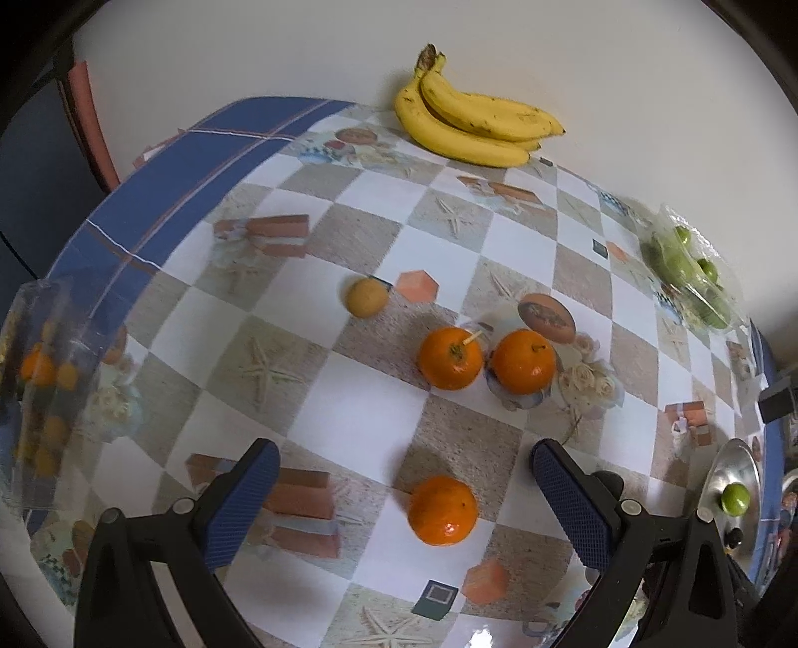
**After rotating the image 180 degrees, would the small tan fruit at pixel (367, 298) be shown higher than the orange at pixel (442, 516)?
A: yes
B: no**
B

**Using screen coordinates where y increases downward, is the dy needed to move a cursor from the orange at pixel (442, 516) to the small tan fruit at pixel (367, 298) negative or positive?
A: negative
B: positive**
A

